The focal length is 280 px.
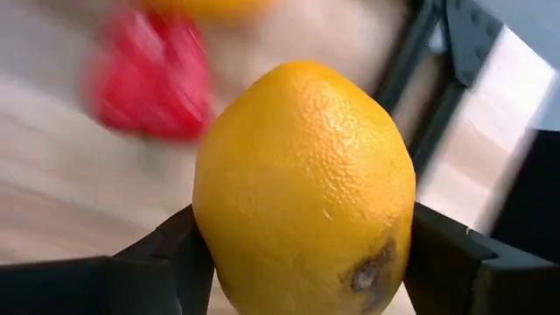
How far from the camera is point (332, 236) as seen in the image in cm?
6.6

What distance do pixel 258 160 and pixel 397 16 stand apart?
227 millimetres

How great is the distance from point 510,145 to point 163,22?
0.317 metres

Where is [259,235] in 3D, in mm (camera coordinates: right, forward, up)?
(-6, 66, -18)

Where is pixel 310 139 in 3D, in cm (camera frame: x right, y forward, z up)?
(0.6, 6.6, 0.5)

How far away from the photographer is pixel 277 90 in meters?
0.071

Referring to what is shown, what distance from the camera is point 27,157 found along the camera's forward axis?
0.588 feet

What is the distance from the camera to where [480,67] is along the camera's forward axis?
0.779 feet

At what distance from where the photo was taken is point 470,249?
0.208ft

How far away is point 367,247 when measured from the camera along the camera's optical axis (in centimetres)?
6.8

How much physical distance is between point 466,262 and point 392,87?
0.612 feet

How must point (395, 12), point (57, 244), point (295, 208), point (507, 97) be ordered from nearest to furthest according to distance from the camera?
point (295, 208)
point (57, 244)
point (395, 12)
point (507, 97)

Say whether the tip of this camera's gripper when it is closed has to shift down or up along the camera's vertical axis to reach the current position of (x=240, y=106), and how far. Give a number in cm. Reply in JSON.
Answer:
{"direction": "up", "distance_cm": 3.3}

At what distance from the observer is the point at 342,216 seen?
0.065 m

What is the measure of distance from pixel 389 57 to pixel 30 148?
26.9 centimetres

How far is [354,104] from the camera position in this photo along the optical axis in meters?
0.073

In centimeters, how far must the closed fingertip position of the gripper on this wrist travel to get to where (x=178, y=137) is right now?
8.3

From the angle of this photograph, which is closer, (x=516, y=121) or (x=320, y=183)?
(x=320, y=183)

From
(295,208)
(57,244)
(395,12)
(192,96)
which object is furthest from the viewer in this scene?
(395,12)

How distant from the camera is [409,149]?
23.7 centimetres

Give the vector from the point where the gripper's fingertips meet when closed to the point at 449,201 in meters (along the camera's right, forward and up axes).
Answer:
(0.142, 0.152, -0.021)

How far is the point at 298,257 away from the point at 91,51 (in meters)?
0.195

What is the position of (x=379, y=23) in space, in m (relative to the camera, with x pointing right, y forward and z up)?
(0.077, 0.229, 0.111)

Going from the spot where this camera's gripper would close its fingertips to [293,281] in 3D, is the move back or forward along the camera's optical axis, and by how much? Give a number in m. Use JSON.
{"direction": "back", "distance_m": 0.041}

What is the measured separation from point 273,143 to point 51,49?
191mm

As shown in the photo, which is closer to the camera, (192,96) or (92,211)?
(192,96)

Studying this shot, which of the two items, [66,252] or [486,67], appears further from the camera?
[486,67]
